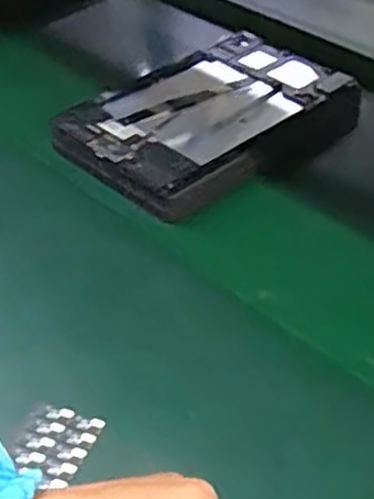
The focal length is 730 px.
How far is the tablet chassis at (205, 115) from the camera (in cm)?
64.4
